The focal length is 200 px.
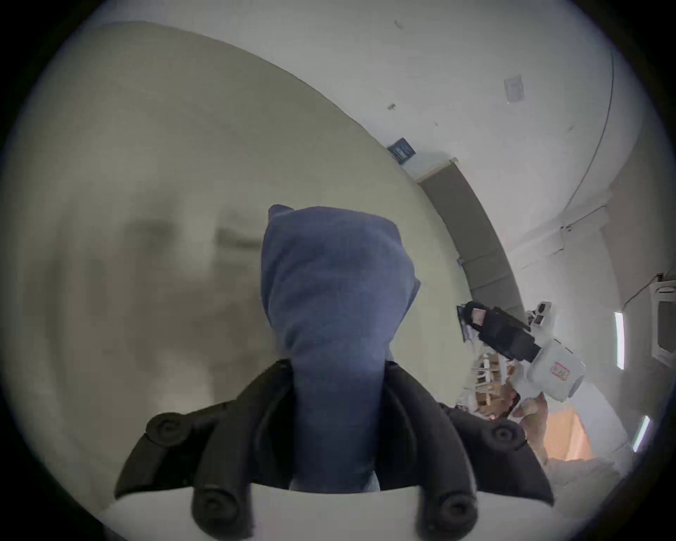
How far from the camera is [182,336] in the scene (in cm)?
9.7

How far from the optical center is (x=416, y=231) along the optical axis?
0.60 metres

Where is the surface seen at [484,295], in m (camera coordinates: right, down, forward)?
(0.790, 0.129, 0.890)

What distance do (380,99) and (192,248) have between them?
1032mm

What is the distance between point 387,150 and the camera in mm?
918

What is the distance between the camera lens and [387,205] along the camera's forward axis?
485 mm

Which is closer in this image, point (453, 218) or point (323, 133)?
point (323, 133)

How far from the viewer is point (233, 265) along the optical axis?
144mm

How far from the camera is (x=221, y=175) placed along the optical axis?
15.9cm

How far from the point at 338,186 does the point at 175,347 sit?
31.9 centimetres

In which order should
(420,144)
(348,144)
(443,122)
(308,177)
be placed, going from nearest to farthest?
(308,177), (348,144), (443,122), (420,144)

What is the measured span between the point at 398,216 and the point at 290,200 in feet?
1.22

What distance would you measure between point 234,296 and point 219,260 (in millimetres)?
31

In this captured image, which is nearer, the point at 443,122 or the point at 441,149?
the point at 443,122

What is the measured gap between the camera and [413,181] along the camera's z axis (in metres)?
1.10

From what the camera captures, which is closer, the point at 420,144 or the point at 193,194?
the point at 193,194

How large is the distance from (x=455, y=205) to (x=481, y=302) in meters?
0.59

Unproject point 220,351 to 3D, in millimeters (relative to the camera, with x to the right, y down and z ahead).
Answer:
(-79, 54, 112)

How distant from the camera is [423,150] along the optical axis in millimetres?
1056

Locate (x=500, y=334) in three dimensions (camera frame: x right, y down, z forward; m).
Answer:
(0.209, 0.081, 0.193)

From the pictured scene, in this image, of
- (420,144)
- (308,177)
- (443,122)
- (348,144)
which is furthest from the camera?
(420,144)

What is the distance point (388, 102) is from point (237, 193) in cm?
98.3

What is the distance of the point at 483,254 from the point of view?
922 millimetres
